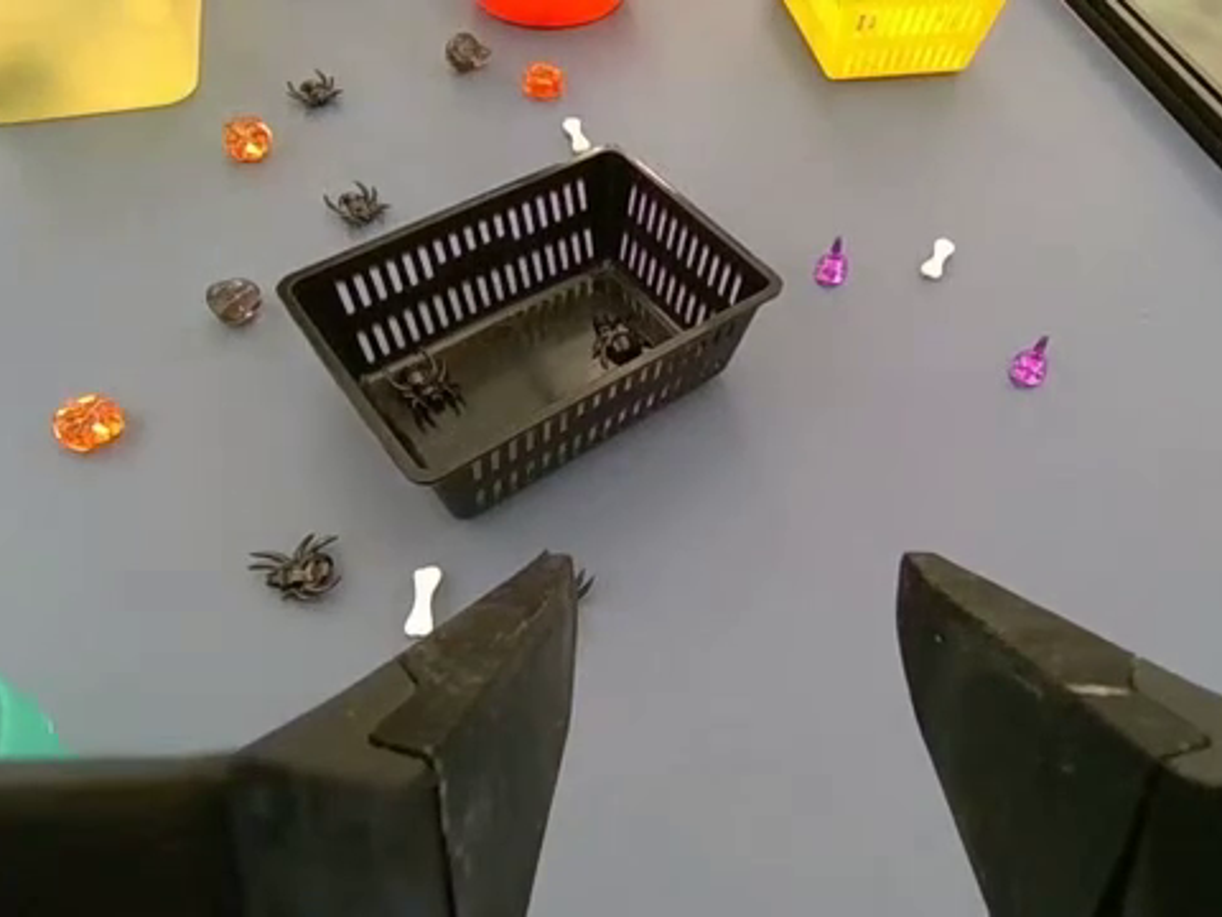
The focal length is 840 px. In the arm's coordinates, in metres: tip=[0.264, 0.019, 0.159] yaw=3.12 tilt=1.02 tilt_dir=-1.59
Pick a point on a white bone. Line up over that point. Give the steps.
White bone: pixel (428, 576)
Where the gripper would land: (697, 873)
Offset right in the picture ≈ -0.092 m
Offset up in the picture ≈ 0.091 m
Picture right, in the arm's axes = (cos(yaw), sin(yaw)) = (cos(3.12), sin(3.12)) = (-1.000, 0.022)
Picture up, in the arm's axes = (-sin(yaw), cos(yaw)) = (-0.022, -1.000)
Move = offset right × picture right + offset up × picture up = -0.092 × (-1.000, 0.022) + 0.091 × (-0.022, -1.000) = (0.090, -0.093) m
Goal = tip + move = (0.264, 0.019) + (0.090, -0.093) = (0.354, -0.074) m
Distance to move = √(0.090² + (-0.093)²) = 0.129 m
Lined up already (within 0.02 m)? 0.129 ≥ 0.02, so no
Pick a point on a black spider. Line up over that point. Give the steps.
Black spider: pixel (304, 576)
Where the gripper would land: (697, 873)
Offset right in the picture ≈ -0.135 m
Offset up in the picture ≈ 0.090 m
Picture right, in the arm's axes = (cos(yaw), sin(yaw)) = (cos(3.12), sin(3.12)) = (-1.000, 0.022)
Picture up, in the arm's axes = (-sin(yaw), cos(yaw)) = (-0.022, -1.000)
Move = offset right × picture right + offset up × picture up = -0.135 × (-1.000, 0.022) + 0.090 × (-0.022, -1.000) = (0.133, -0.093) m
Goal = tip + move = (0.264, 0.019) + (0.133, -0.093) = (0.397, -0.074) m
Distance to move = √(0.133² + (-0.093)²) = 0.162 m
Lined up already (within 0.02 m)? 0.162 ≥ 0.02, so no
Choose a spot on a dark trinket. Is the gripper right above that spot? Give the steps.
Dark trinket: pixel (355, 205)
Where the gripper would land: (697, 873)
Offset right in the picture ≈ -0.162 m
Offset up in the picture ≈ 0.292 m
Picture right, in the arm's axes = (cos(yaw), sin(yaw)) = (cos(3.12), sin(3.12)) = (-1.000, 0.022)
Picture up, in the arm's axes = (-sin(yaw), cos(yaw)) = (-0.022, -1.000)
Move = offset right × picture right + offset up × picture up = -0.162 × (-1.000, 0.022) + 0.292 × (-0.022, -1.000) = (0.156, -0.296) m
Goal = tip + move = (0.264, 0.019) + (0.156, -0.296) = (0.420, -0.277) m
Distance to move = √(0.156² + (-0.296)²) = 0.335 m
Lined up (within 0.02 m)? 0.335 ≥ 0.02, so no
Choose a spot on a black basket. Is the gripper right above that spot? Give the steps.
Black basket: pixel (484, 291)
Where the gripper would land: (697, 873)
Offset right in the picture ≈ -0.087 m
Offset up in the picture ≈ 0.218 m
Picture right, in the arm's axes = (cos(yaw), sin(yaw)) = (cos(3.12), sin(3.12)) = (-1.000, 0.022)
Picture up, in the arm's axes = (-sin(yaw), cos(yaw)) = (-0.022, -1.000)
Move = offset right × picture right + offset up × picture up = -0.087 × (-1.000, 0.022) + 0.218 × (-0.022, -1.000) = (0.082, -0.220) m
Goal = tip + move = (0.264, 0.019) + (0.082, -0.220) = (0.346, -0.201) m
Distance to move = √(0.082² + (-0.220)²) = 0.235 m
Lined up (within 0.02 m)? 0.235 ≥ 0.02, so no
